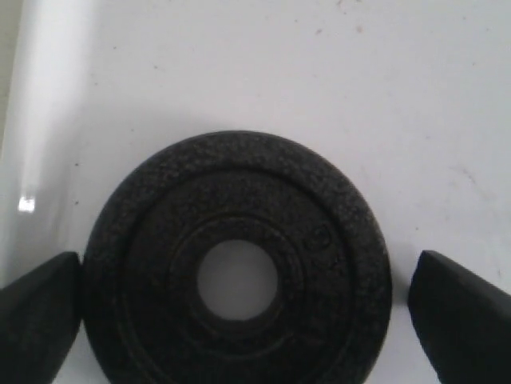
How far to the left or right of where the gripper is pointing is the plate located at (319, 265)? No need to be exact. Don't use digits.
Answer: right by nineteen millimetres
